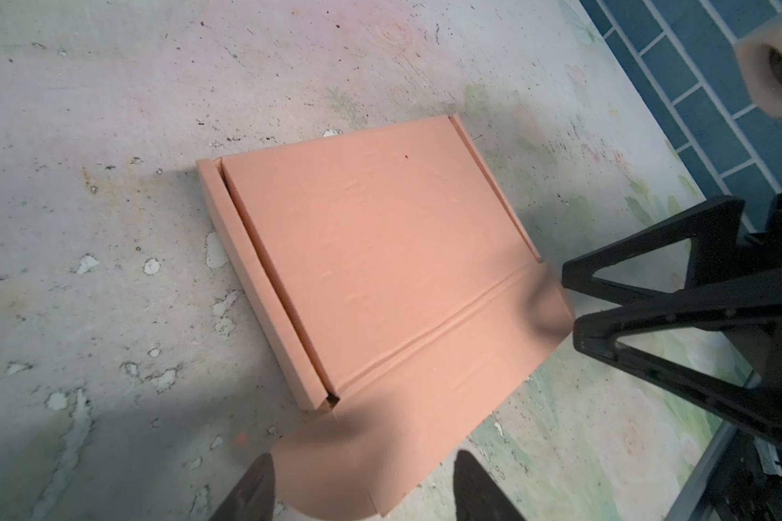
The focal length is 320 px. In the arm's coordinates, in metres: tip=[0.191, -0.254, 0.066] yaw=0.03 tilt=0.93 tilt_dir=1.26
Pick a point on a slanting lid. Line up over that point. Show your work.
Slanting lid: pixel (388, 238)
Going straight down, the gripper lands at: (333, 461)
Error right in the image ≈ 0.023 m
Error up in the image ≈ 0.086 m
Image right, in the arm's axes = (cos(yaw), sin(yaw)) = (cos(0.03), sin(0.03)) = (1.000, 0.030)
Image up, in the arm's axes = (-sin(yaw), cos(yaw)) = (-0.030, 1.000)
Move = error right × image right + error up × image up = 0.023 × (1.000, 0.030) + 0.086 × (-0.030, 1.000) = (0.020, 0.087) m
Goal = tip + move = (0.191, -0.254) + (0.020, 0.087) = (0.211, -0.167) m
Length of the move = √(0.020² + 0.087²) = 0.089 m
Lined up before moving (within 0.02 m)? 0.089 ≥ 0.02, so no
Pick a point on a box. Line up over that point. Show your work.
Box: pixel (409, 302)
Going straight down, the gripper lands at: (333, 461)
Error right in the image ≈ 0.033 m
Error up in the image ≈ 0.057 m
Image right, in the arm's axes = (cos(yaw), sin(yaw)) = (cos(0.03), sin(0.03)) = (1.000, 0.030)
Image up, in the arm's axes = (-sin(yaw), cos(yaw)) = (-0.030, 1.000)
Move = error right × image right + error up × image up = 0.033 × (1.000, 0.030) + 0.057 × (-0.030, 1.000) = (0.031, 0.058) m
Goal = tip + move = (0.191, -0.254) + (0.031, 0.058) = (0.222, -0.196) m
Length of the move = √(0.031² + 0.058²) = 0.066 m
Lined up before moving (within 0.02 m)? 0.066 ≥ 0.02, so no
